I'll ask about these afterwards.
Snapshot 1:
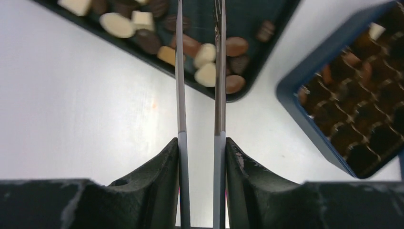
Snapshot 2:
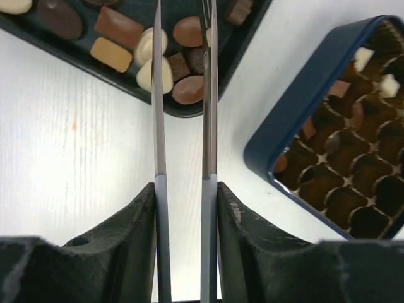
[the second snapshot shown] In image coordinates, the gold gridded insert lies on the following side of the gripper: right.
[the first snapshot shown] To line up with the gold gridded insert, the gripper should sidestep right.
